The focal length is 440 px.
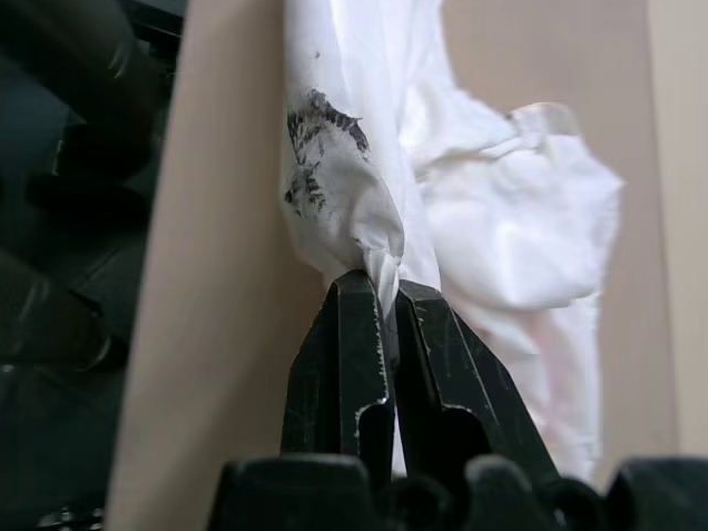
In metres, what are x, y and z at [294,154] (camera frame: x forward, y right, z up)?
(0.104, -0.014, 0.026)

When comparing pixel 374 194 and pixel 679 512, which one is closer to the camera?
pixel 679 512

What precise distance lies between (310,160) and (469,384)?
2.34 inches

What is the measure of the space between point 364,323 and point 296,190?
0.04 metres

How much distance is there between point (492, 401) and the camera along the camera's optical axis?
61mm

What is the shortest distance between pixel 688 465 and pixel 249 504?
0.05 m

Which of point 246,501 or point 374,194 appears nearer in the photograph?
point 246,501

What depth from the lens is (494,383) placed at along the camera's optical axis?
0.209ft

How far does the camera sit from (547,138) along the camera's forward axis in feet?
0.74

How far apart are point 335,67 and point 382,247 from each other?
4.6 centimetres

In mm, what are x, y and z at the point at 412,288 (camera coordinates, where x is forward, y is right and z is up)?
(82, 11, -4)

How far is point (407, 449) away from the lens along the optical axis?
6.9 cm

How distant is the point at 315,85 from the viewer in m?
0.10

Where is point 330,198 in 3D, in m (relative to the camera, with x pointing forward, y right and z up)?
(0.095, -0.005, 0.014)

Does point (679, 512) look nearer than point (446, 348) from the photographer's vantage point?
Yes

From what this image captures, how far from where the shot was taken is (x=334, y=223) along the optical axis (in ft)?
0.31

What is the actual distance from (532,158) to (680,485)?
0.602 feet

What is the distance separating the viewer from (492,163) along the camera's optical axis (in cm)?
19.1

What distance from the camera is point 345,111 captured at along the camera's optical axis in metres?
0.10

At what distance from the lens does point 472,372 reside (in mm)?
64
